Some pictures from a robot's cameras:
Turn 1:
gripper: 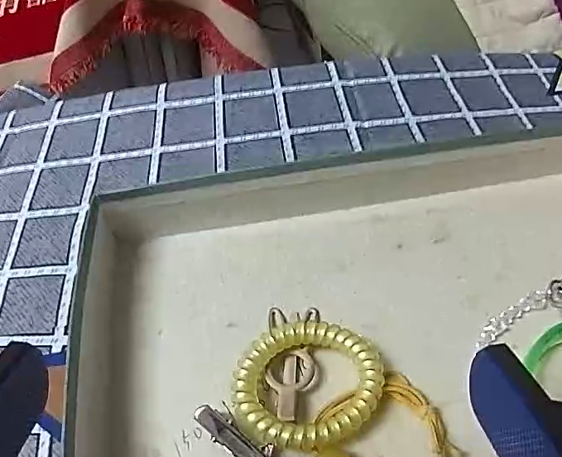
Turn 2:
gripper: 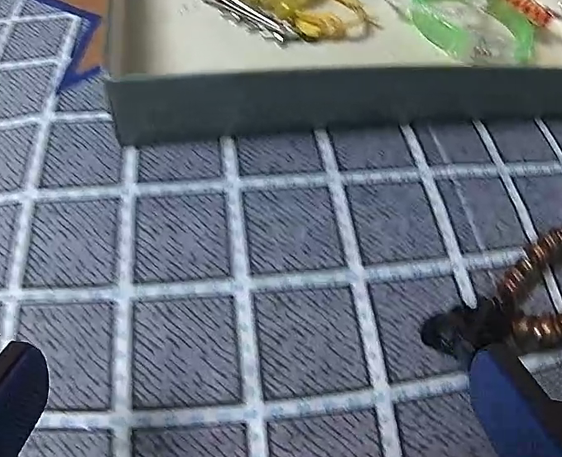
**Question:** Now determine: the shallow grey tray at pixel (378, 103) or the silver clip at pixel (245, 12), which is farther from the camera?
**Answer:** the silver clip

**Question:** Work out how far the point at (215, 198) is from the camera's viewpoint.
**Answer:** ~18.7 cm

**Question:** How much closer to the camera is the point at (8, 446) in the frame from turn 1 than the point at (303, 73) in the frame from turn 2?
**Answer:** 9.7 cm

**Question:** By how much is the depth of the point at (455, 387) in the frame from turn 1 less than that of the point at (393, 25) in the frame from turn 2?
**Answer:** 7.1 cm

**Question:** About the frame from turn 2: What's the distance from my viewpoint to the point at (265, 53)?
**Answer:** ~23.4 cm

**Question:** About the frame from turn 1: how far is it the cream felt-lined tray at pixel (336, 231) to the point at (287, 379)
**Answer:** ~8.4 cm

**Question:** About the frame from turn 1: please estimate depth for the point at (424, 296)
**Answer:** ~21.9 cm

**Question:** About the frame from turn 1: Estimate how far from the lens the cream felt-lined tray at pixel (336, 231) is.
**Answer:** ~24.7 cm

